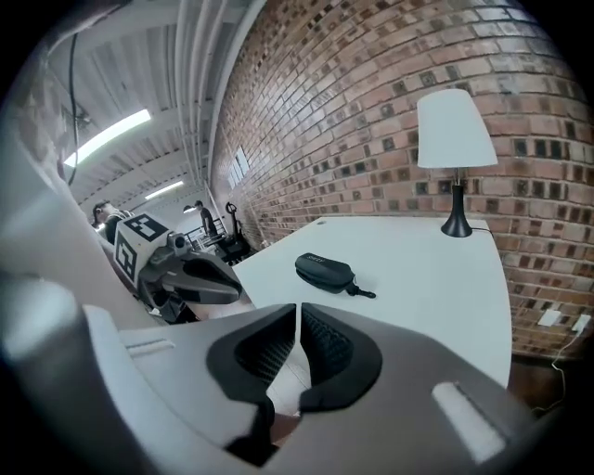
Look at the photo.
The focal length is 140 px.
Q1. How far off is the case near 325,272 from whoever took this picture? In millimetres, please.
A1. 281 mm.

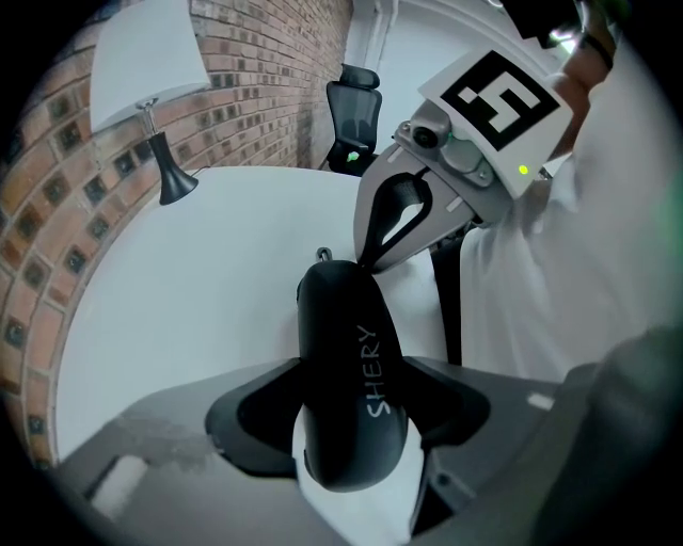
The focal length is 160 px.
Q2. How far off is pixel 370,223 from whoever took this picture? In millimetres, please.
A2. 134 mm.

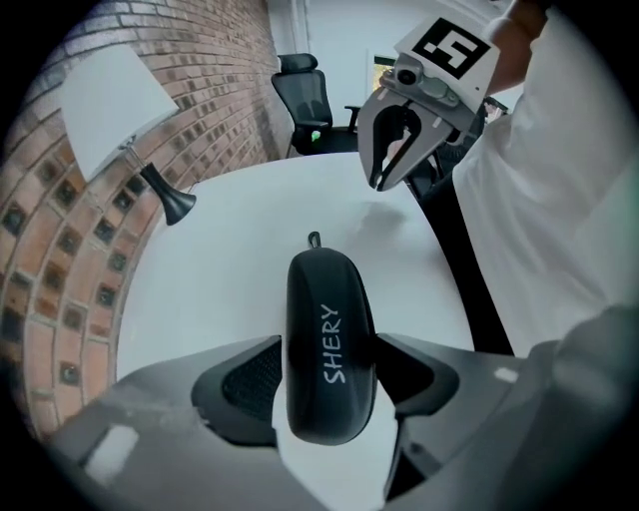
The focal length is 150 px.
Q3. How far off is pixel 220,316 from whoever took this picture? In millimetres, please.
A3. 156 mm.

